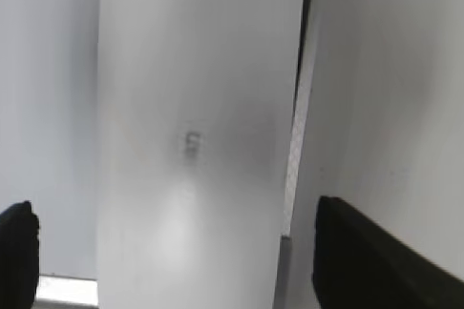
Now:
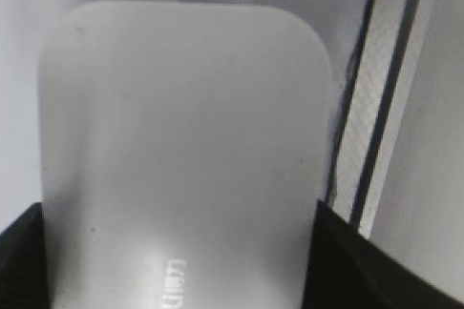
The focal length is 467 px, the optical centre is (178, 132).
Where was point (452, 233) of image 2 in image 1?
[402, 84]
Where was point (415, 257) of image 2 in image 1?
[368, 114]
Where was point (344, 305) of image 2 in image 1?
on the gripper
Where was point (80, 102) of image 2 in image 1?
out of view
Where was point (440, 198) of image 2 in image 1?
[388, 44]
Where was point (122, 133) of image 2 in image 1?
out of view
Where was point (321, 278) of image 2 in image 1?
on the gripper
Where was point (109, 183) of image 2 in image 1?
out of view
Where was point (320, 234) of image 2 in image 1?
on the gripper
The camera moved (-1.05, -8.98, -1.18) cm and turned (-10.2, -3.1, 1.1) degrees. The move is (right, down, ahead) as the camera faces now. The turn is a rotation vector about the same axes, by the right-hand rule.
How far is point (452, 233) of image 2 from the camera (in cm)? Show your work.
Match in image 1: (402, 84)
Lens distortion: small
Corrected for the turn = (402, 84) rotated by (10.2, 3.1, -1.1) degrees = (441, -10)
Disparity in y = -10 - 233 = -243 px
Pixels from centre = -10 - 132 = -142 px
Depth = (focal length * move down - pixels from centre * move ahead) / disparity = (467 * (-8.98) - (-142) * (-1.18)) / (-243) = (-4193.66 - 167.56) / (-243) = -4361.22 / (-243) = 17.9 cm
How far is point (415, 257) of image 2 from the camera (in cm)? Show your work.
Match in image 1: (368, 114)
Lens distortion: small
Corrected for the turn = (368, 114) rotated by (10.2, 3.1, -1.1) degrees = (402, 24)
Disparity in y = 24 - 257 = -233 px
Pixels from centre = 24 - 132 = -108 px
Depth = (focal length * move down - pixels from centre * move ahead) / disparity = (467 * (-8.98) - (-108) * (-1.18)) / (-233) = (-4193.66 - 127.44) / (-233) = -4321.1 / (-233) = 18.5 cm
